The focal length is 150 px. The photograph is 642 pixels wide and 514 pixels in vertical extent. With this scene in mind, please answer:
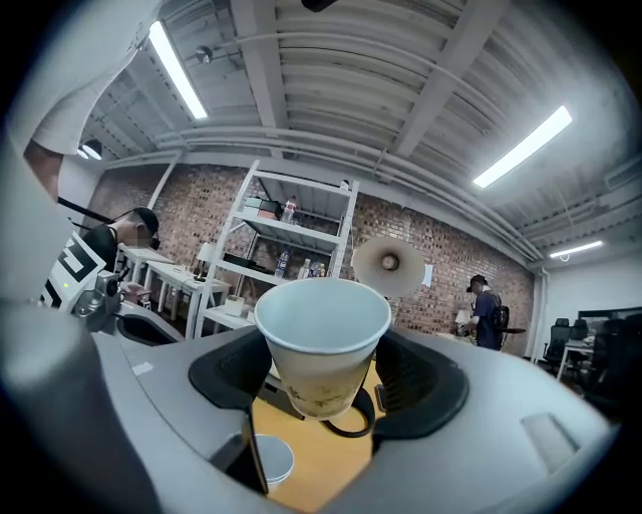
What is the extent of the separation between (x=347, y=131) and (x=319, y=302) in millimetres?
2260

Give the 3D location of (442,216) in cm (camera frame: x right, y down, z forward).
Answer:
(181.7, -58.0, 192.7)

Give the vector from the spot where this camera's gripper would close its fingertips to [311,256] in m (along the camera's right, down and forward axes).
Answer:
(-0.133, -0.028, 1.609)

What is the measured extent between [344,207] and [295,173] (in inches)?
39.66

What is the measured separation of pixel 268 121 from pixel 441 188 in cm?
232.2

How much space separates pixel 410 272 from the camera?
0.28 meters

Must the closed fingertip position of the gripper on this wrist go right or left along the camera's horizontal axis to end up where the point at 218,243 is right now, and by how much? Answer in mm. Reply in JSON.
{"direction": "left", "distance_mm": 831}

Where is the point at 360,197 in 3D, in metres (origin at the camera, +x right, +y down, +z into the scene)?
(0.486, -0.752, 1.895)

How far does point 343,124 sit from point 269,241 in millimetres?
1747

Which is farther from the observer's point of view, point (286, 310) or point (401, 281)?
point (401, 281)

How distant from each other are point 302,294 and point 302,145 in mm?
2032

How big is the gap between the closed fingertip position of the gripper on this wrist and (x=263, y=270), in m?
1.26

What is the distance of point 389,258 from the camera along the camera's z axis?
12.04 inches

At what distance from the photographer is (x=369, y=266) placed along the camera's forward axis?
0.34 m

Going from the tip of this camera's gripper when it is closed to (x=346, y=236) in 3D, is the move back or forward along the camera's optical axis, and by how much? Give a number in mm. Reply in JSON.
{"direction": "forward", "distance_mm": 1013}

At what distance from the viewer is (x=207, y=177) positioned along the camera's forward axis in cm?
183.7

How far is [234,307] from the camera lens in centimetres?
107.7

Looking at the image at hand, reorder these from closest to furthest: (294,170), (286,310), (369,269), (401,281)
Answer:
1. (286,310)
2. (401,281)
3. (369,269)
4. (294,170)

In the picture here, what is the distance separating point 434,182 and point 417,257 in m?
2.11

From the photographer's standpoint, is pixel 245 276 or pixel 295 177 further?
pixel 295 177

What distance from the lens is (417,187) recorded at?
168.4cm

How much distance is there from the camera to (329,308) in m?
0.10

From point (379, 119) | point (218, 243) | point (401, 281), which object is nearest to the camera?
point (401, 281)

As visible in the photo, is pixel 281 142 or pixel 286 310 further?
pixel 281 142

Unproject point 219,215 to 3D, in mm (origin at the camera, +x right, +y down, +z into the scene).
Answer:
(-1385, -517, 1742)

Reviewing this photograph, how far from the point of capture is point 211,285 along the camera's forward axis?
102.6 centimetres

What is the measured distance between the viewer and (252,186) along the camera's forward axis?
185.6 centimetres
